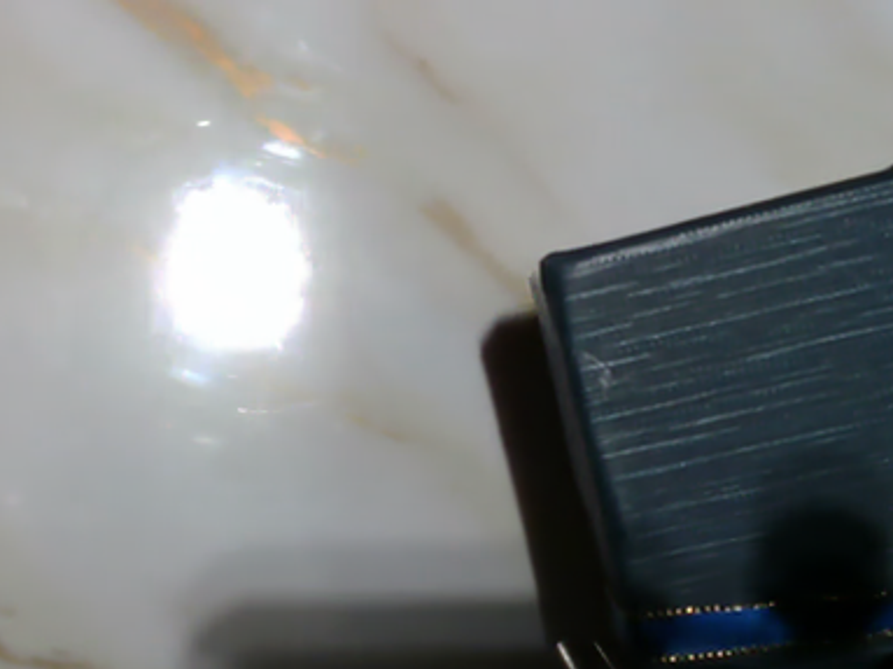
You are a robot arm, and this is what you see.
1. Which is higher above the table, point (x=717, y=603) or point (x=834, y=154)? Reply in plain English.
The one that's higher is point (x=717, y=603).
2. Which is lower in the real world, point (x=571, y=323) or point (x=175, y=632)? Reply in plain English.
The one that's lower is point (x=175, y=632).
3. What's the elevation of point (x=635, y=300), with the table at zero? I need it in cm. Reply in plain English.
Point (x=635, y=300) is 7.1cm above the table.
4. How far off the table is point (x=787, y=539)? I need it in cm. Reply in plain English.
Relative to the table, the height of point (x=787, y=539) is 8.5cm.
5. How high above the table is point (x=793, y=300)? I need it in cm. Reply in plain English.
Point (x=793, y=300) is 7.8cm above the table.
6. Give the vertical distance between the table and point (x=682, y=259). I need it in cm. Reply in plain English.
Measured up from the table, point (x=682, y=259) is at 7.4cm.
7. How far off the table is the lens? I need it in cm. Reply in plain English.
The lens's height over the table is 26.7cm.
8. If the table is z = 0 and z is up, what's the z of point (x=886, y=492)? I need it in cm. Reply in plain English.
Measured up from the table, point (x=886, y=492) is at 9.0cm.
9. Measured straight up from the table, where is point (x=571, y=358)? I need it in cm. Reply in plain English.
Relative to the table, the height of point (x=571, y=358) is 6.7cm.
